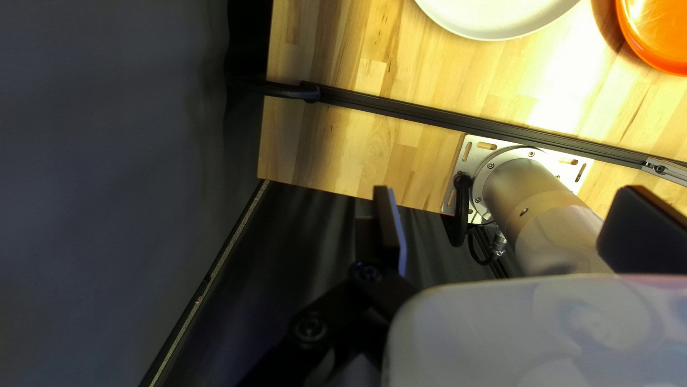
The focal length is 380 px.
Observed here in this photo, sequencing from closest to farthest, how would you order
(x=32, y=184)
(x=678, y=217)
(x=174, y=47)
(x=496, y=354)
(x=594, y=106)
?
1. (x=496, y=354)
2. (x=678, y=217)
3. (x=32, y=184)
4. (x=174, y=47)
5. (x=594, y=106)

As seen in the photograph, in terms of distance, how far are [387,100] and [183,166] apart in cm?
30.9

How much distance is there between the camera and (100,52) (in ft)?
1.123

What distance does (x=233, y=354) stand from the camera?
2.161 ft

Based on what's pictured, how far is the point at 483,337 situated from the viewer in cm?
6.8

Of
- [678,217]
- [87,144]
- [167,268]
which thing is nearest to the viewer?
[678,217]

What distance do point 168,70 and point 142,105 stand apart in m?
0.066

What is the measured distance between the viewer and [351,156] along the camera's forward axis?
556mm

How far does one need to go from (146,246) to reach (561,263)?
1.596 ft

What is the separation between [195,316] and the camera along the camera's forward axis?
0.707 m

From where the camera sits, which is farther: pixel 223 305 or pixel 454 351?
pixel 223 305

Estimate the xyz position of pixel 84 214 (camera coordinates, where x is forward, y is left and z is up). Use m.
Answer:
(0.370, 0.249, -0.011)

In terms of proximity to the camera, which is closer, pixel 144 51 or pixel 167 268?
pixel 144 51

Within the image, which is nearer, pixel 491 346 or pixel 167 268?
pixel 491 346

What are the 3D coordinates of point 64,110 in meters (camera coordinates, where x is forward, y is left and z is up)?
(0.317, 0.230, 0.077)

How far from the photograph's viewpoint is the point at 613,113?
0.508 metres

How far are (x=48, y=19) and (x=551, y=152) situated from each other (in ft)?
1.861

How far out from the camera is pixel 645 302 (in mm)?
73

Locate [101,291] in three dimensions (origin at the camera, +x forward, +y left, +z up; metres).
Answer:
(0.427, 0.269, -0.099)

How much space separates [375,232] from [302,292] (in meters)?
0.692

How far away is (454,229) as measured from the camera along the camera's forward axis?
568 millimetres

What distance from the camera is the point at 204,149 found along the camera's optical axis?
620 millimetres

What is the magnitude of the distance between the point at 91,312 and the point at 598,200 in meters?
0.677
